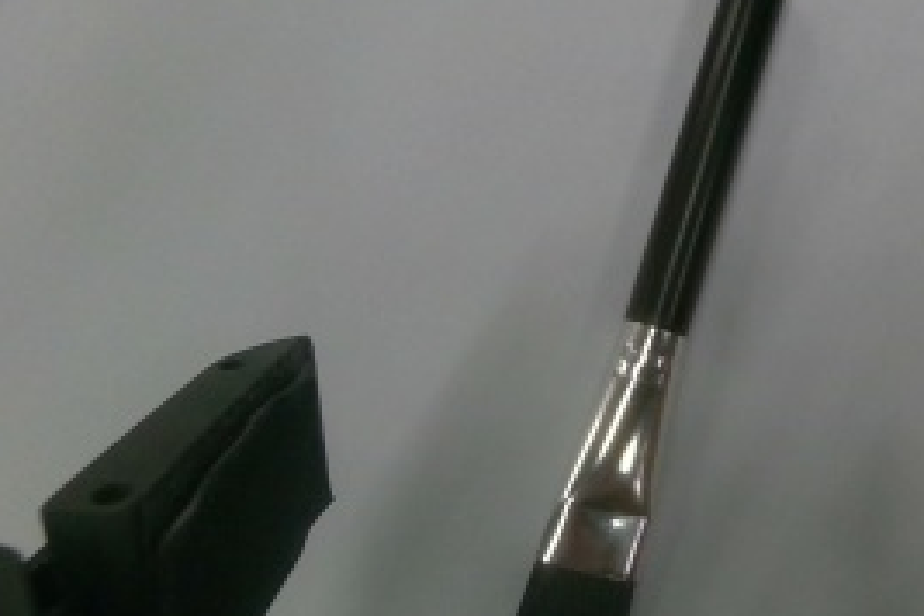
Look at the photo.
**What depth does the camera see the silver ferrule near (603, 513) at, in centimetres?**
13.6

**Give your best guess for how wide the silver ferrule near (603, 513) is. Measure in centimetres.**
1.3

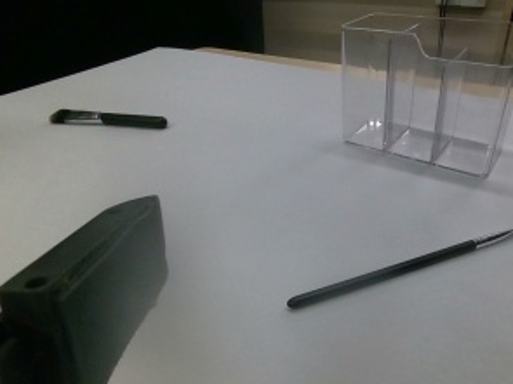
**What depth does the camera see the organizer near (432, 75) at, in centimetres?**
26.5

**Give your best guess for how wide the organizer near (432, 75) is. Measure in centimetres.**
12.7

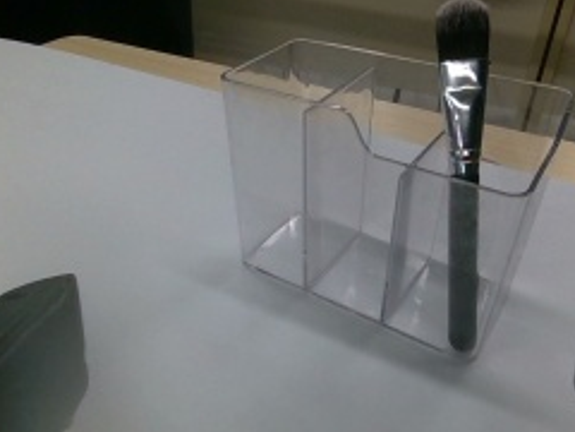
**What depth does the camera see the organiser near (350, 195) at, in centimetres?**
20.6

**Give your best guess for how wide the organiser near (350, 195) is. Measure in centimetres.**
12.5

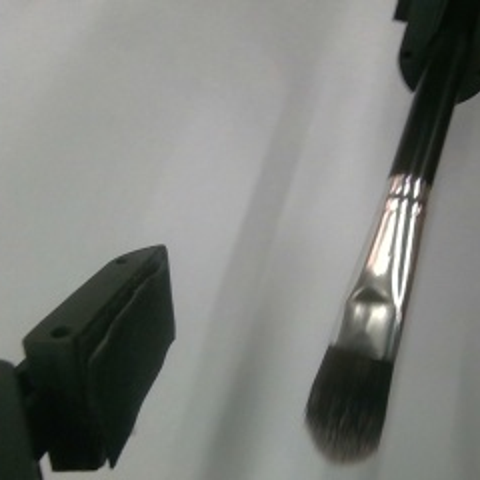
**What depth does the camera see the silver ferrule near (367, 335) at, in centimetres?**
9.8

